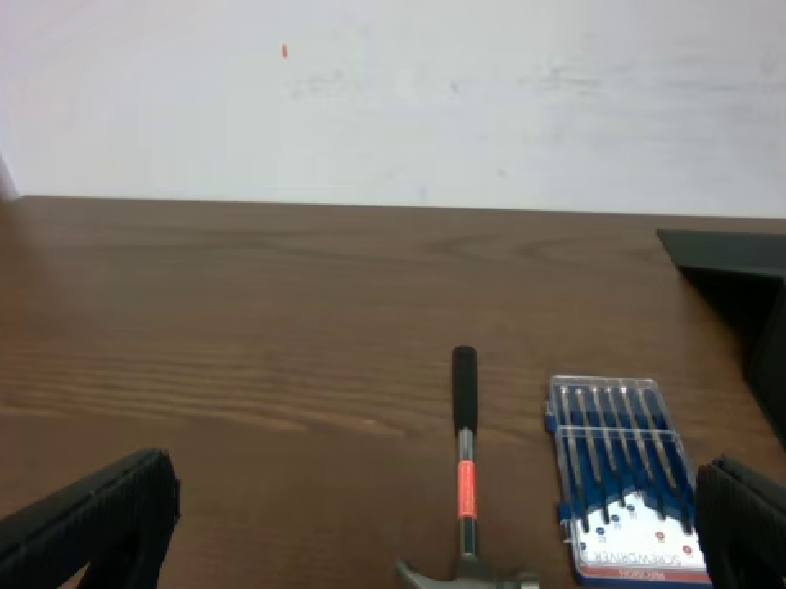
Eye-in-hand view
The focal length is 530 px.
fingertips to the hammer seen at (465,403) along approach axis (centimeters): 20.6
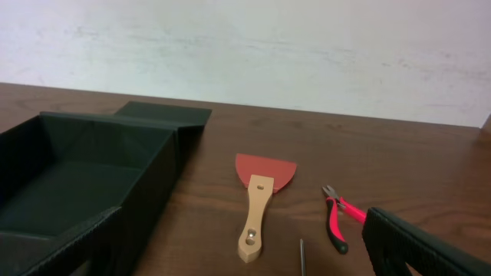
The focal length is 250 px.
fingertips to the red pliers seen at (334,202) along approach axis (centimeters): 19.9
